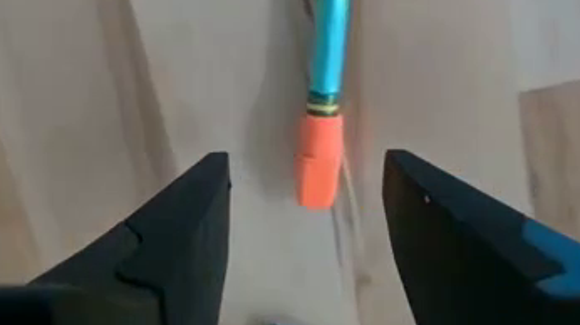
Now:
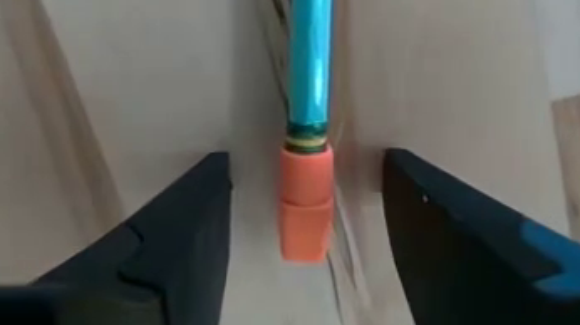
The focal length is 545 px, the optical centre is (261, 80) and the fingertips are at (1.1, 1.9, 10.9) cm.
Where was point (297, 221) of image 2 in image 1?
[312, 172]
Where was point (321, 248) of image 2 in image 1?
[328, 196]
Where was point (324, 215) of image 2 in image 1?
[333, 168]
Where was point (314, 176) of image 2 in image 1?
[327, 135]
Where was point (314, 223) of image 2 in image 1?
[325, 174]
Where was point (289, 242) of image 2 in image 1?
[303, 189]
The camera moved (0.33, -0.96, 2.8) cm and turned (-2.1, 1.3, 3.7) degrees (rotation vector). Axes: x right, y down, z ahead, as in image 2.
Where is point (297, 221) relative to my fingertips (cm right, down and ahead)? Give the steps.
Match in image 1: (312, 172)
Lens distortion: small
Without the rotation = (312, 172) rotated by (2.1, -1.3, -3.7) degrees = (304, 148)
Parallax in y = 148 - 221 = -73 px
Pixels from centre = 148 - 80 = 68 px
Depth = (focal length × move down - pixels from centre × move ahead) / parallax = (545 × (-0.96) - 68 × 2.8) / (-73) = (-523.2 - 190.4) / (-73) = -713.6 / (-73) = 9.8 cm
Right of the camera = (x - centre x) × depth / focal length = (297 - 261) × 9.8 / 545 = 0.6 cm
Down from the camera = (y - centre y) × depth / focal length = (221 - 80) × 9.8 / 545 = 2.5 cm
Offset = (right, down, depth) - fingertips = (0.6, 2.5, 9.8) - (1.1, 1.9, 10.9) = (-0.5, 0.6, -1.1) cm
Would closing now pinch that exact spot? yes
